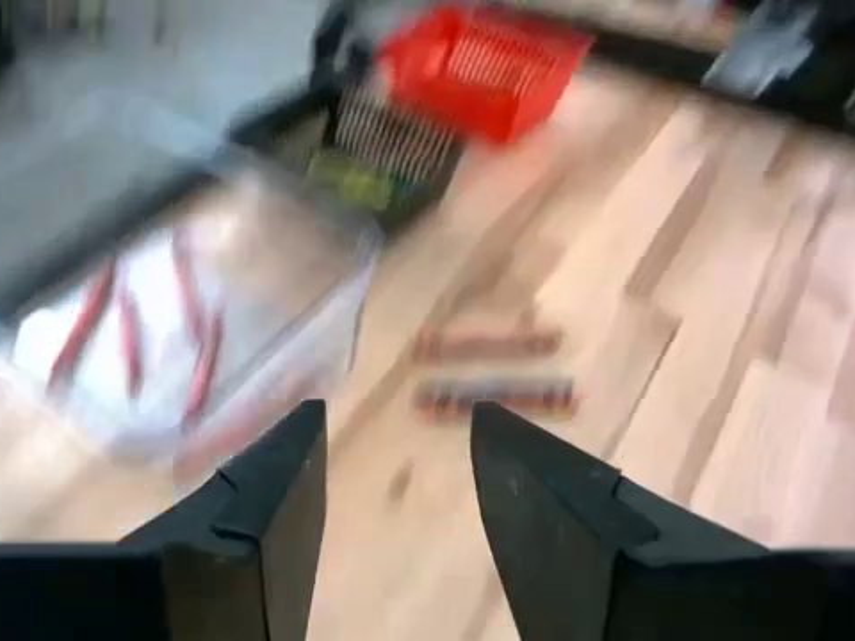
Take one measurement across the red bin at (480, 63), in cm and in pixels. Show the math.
True size ≈ 16.2 cm
Edges: (385, 43), (561, 94)
Apparent size = sqrt((561 - 385)^2 + (94 - 43)^2) = 183 px
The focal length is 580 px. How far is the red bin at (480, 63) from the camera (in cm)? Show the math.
Depth = focal length * true size / apparent size = 580 * 16.2 / 183 = 51.3 cm
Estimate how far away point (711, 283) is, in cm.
39.4
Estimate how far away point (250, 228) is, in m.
0.44
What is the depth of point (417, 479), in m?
0.31
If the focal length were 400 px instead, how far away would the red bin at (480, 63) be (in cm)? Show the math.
Depth = focal length * true size / apparent size = 400 * 16.2 / 183 = 35.4 cm
